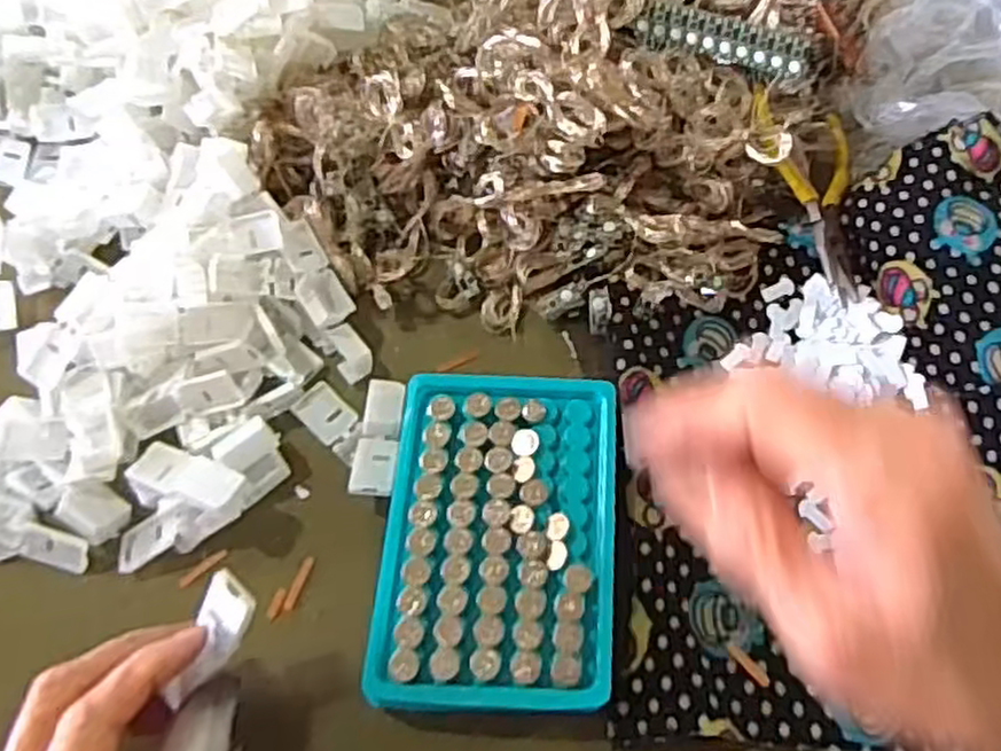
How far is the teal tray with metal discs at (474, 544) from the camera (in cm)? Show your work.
Edge pixels: (488, 375), (488, 714)
True size ≈ 14.9 cm
Apparent size = 714 − 375 = 339 px
Focal length ≈ 820 px
Distance from the camera = focal length × true size / apparent size = 820 × 14.9 / 339 = 36.0 cm
